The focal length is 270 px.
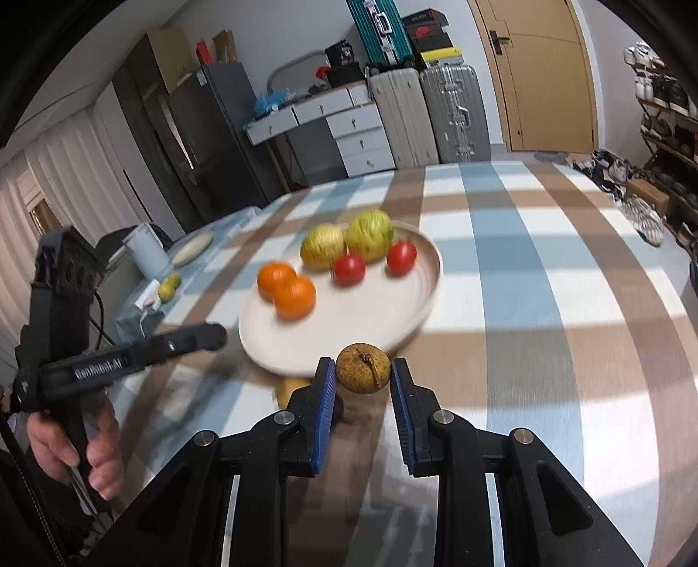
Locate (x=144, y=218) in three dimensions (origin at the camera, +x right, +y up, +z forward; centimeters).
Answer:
(-262.4, 99.6, 231.7)

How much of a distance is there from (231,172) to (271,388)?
230.6 centimetres

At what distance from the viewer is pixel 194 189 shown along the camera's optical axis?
2141 mm

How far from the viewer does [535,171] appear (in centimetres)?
36.8

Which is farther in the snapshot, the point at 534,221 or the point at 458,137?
the point at 458,137

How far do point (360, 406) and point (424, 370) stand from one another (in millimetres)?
52

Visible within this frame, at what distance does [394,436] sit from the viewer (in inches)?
6.09

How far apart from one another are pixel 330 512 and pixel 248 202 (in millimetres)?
2420

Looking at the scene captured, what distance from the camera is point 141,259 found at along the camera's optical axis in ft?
2.803

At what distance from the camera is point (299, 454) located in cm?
6.4

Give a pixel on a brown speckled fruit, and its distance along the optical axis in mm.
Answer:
[363, 369], 120 mm

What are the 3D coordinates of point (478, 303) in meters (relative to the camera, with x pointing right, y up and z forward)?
(0.098, -0.002, 0.211)

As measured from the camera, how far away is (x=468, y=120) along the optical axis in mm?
1331

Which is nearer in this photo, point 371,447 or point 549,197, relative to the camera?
point 371,447

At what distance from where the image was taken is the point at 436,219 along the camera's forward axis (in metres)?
0.329

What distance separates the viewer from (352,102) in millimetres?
1435

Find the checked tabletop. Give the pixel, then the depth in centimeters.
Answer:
(545, 305), 18.5 centimeters

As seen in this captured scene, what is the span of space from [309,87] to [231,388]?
91.96 inches

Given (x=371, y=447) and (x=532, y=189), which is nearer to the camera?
(x=371, y=447)
